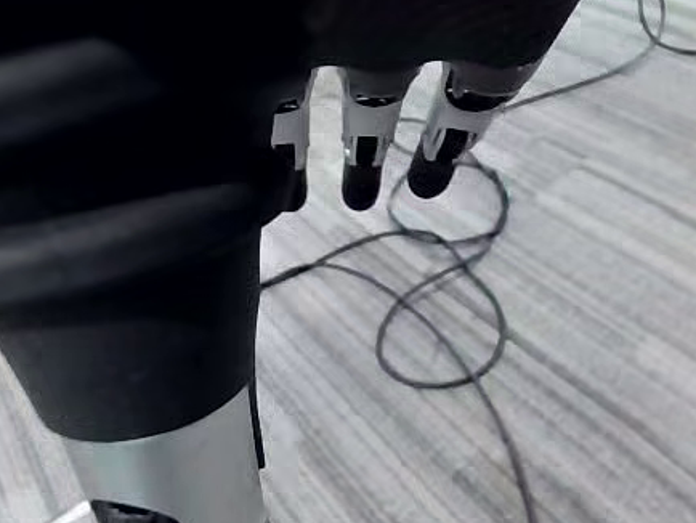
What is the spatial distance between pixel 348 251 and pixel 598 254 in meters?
0.285

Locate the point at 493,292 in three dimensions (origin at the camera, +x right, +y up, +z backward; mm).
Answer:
(160, -36, -564)

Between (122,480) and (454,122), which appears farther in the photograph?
(454,122)

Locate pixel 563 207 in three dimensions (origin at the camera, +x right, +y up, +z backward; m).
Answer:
(0.267, 0.065, -0.657)

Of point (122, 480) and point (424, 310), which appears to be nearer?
point (122, 480)

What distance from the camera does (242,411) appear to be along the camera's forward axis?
0.204 ft

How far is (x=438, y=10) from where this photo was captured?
0.080 m

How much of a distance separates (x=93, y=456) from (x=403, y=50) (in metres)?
0.079

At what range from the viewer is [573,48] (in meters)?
0.972

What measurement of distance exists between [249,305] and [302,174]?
123 millimetres

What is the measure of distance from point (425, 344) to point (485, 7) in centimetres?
45.6

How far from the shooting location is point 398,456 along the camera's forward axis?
1.406ft

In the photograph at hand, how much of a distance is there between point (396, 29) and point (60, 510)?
492 mm

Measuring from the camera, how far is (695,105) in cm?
80.7

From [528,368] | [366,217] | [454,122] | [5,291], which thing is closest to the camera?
[5,291]

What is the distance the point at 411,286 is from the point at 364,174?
38.7 cm

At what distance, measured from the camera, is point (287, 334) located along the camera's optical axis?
1.750 ft

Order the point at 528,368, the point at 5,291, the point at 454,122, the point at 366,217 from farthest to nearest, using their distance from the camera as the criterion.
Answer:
the point at 366,217 > the point at 528,368 > the point at 454,122 > the point at 5,291

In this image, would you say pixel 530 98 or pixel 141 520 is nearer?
pixel 141 520

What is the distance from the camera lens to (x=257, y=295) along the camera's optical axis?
6.6 cm

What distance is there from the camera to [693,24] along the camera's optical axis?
1002 mm

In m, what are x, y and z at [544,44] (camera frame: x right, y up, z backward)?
(0.036, 0.040, -0.100)

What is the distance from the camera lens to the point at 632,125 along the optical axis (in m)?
0.776
